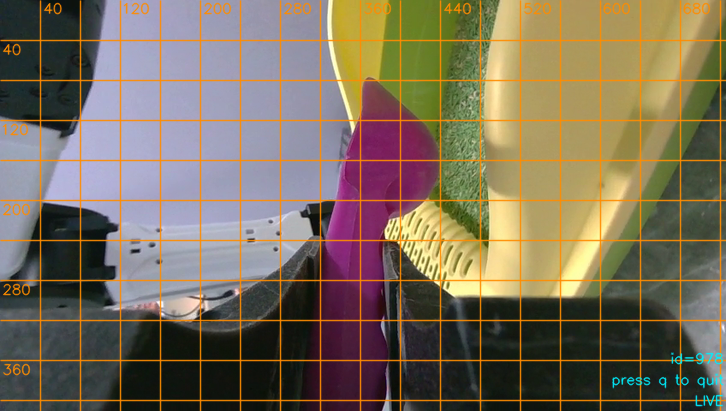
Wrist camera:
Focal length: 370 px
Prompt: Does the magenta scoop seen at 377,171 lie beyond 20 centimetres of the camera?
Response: No.

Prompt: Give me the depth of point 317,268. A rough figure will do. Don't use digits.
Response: Thirteen centimetres.

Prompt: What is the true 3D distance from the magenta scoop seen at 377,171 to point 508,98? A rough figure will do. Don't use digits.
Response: Six centimetres.

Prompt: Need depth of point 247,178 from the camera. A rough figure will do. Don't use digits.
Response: Sixty-nine centimetres.

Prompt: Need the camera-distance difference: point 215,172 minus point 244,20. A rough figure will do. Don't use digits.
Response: Ten centimetres.

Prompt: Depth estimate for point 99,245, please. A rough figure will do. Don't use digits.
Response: Thirty-three centimetres.

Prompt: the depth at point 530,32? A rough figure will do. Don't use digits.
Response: Thirteen centimetres.

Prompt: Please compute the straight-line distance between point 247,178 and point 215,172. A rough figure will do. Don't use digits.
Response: Six centimetres.

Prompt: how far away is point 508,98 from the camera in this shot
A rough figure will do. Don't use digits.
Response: Fourteen centimetres.

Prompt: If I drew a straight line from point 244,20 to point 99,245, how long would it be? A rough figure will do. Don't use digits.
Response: Forty centimetres.

